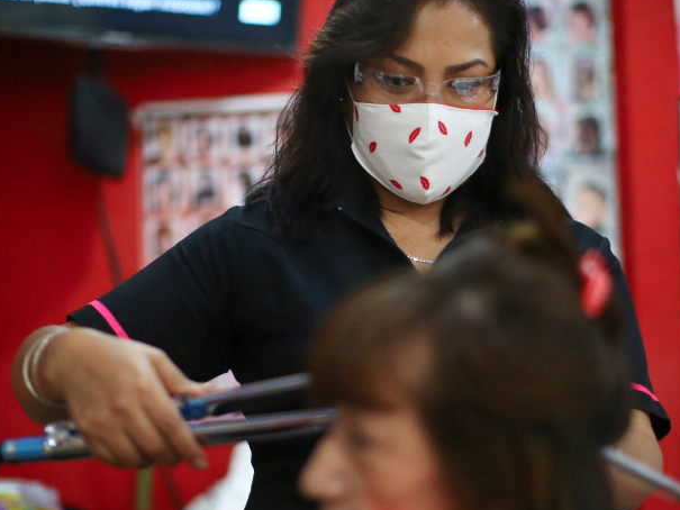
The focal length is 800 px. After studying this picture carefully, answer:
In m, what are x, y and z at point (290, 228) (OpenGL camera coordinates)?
(-0.06, 0.03, -1.04)

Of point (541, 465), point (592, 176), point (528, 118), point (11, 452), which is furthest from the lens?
point (592, 176)

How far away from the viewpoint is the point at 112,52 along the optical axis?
290 cm

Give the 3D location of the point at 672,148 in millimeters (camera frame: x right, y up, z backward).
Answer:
(1011, 322, -2437)

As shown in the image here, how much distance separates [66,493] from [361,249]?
2.12 meters

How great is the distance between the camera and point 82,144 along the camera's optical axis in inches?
103

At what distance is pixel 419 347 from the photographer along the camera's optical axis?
575mm

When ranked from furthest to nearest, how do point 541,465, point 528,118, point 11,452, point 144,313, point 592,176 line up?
1. point 592,176
2. point 528,118
3. point 144,313
4. point 11,452
5. point 541,465

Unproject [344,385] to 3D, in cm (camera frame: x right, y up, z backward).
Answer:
(0, -10, -60)

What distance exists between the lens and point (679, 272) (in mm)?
2396

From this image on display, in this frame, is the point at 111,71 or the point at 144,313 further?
the point at 111,71

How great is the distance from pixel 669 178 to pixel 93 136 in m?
1.83

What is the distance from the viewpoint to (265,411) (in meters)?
0.97

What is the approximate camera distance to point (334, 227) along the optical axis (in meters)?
1.06

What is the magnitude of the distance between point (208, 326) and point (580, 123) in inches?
80.2

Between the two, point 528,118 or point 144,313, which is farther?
point 528,118

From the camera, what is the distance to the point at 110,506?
2.74 m

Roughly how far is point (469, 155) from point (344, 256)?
0.77 feet

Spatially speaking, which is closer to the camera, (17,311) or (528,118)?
(528,118)

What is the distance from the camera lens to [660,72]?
2461 millimetres

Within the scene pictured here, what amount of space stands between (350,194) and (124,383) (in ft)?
1.54

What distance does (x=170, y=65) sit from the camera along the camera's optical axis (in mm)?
2909

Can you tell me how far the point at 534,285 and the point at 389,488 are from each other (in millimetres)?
179
